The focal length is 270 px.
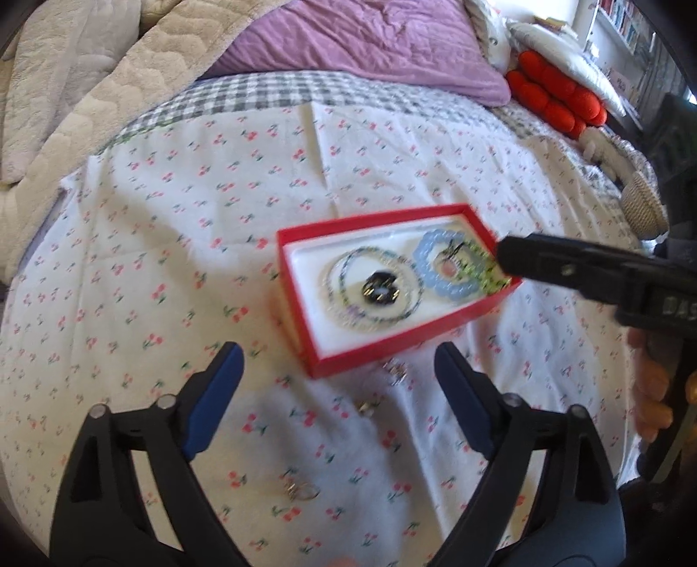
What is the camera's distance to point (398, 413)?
6.73 inches

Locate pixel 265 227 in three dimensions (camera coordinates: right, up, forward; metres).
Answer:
(-0.065, 0.043, 0.233)

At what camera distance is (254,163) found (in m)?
0.274

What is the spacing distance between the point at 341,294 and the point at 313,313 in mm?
23

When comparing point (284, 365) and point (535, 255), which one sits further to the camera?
point (284, 365)

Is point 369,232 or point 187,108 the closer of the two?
point 369,232

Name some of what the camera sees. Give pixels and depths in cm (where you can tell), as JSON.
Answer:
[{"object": "ring", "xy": [301, 491]}, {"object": "red jewelry box", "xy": [331, 362], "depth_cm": 14.4}, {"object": "blue bead bracelet", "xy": [425, 262]}, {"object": "clear beaded bracelet", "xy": [336, 279]}, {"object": "purple pillow", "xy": [370, 44]}, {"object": "beige quilt", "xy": [65, 87]}]

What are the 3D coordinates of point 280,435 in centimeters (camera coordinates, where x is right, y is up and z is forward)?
(-3.8, -10.7, 15.3)

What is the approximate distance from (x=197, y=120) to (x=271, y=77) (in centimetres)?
17.4

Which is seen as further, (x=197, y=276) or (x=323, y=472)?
(x=197, y=276)

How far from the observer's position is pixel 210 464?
133mm

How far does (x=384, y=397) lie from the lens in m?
0.176

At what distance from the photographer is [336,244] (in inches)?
7.66

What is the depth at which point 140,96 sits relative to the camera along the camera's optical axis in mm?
275

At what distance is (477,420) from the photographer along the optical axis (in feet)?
0.230

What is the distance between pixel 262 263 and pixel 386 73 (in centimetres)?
50.9

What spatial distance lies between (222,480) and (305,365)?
0.344ft

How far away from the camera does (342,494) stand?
0.447ft
